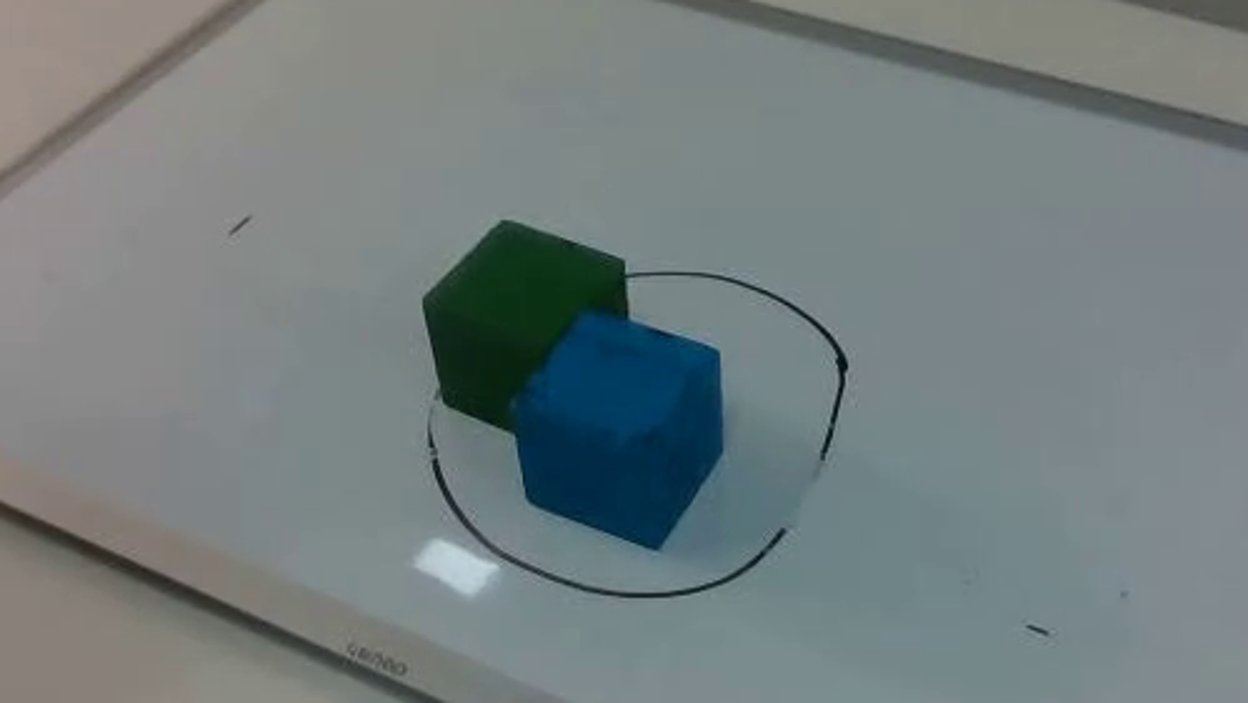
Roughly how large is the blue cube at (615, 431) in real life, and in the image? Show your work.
Physical size: about 6.7 cm
Opposite edges: (583, 521), (654, 328)
Apparent size = sqrt((654 - 583)^2 + (521 - 328)^2) = 206 px
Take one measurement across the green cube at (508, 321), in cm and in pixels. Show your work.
Physical size: about 7.0 cm
Opposite edges: (440, 388), (583, 248)
Apparent size = sqrt((583 - 440)^2 + (388 - 248)^2) = 200 px
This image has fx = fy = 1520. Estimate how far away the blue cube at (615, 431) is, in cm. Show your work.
Depth = focal length * physical size / apparent size = 1520 * 6.7 / 206 = 49.4 cm
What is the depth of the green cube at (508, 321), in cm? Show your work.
Depth = focal length * physical size / apparent size = 1520 * 7.0 / 200 = 53.2 cm
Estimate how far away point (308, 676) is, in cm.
47.4
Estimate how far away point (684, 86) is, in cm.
66.8
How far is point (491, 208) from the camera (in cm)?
61.9
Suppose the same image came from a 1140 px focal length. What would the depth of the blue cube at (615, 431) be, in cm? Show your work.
Depth = focal length * physical size / apparent size = 1140 * 6.7 / 206 = 37.1 cm
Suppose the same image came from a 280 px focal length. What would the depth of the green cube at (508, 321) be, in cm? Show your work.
Depth = focal length * physical size / apparent size = 280 * 7.0 / 200 = 9.8 cm
